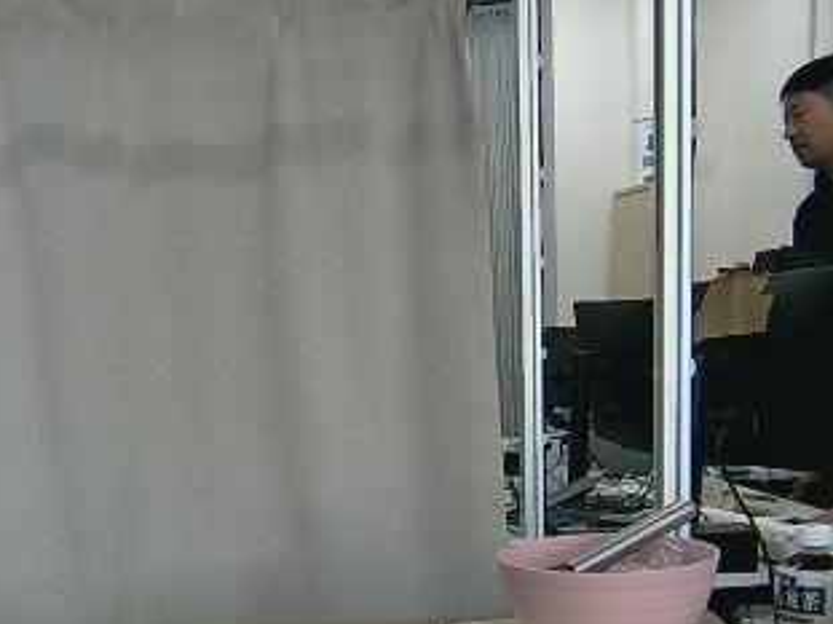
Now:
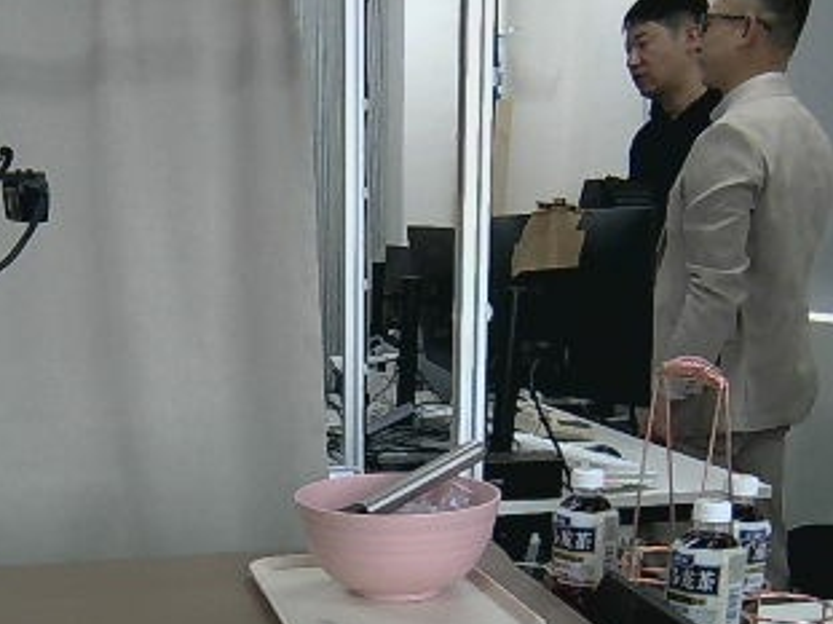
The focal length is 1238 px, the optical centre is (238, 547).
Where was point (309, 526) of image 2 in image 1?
[514, 587]
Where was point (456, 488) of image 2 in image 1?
[667, 548]
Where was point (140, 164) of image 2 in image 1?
[315, 241]
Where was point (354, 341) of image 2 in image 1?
[533, 410]
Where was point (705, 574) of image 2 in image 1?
out of view
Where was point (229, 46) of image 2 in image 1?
[402, 123]
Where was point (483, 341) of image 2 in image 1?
[687, 399]
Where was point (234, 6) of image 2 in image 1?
[408, 84]
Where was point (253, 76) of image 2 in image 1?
[427, 151]
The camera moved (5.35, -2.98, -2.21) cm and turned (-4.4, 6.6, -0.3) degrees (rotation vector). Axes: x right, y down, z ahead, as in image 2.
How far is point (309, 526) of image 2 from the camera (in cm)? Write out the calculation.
In image 1: (514, 587)
Lens distortion: small
With the camera's turn undone = (514, 587) rotated by (4.4, -6.6, 0.3) degrees = (367, 493)
Parallax in x = 367 - 309 = 58 px
Pixels from centre = 367 - 238 = 129 px
Depth = (focal length * move right - pixels from centre * move ahead) / parallax = (1238 * 5.35 - 129 * (-2.21)) / 58 = (6623.3 - (-285.09)) / 58 = 6908.39 / 58 = 119.1 cm
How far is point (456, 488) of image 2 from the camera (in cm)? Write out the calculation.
In image 1: (667, 548)
Lens distortion: small
With the camera's turn undone = (667, 548) rotated by (4.4, -6.6, 0.3) degrees = (514, 456)
Parallax in x = 514 - 456 = 58 px
Pixels from centre = 514 - 238 = 276 px
Depth = (focal length * move right - pixels from centre * move ahead) / parallax = (1238 * 5.35 - 276 * (-2.21)) / 58 = (6623.3 - (-609.96)) / 58 = 7233.26 / 58 = 124.7 cm
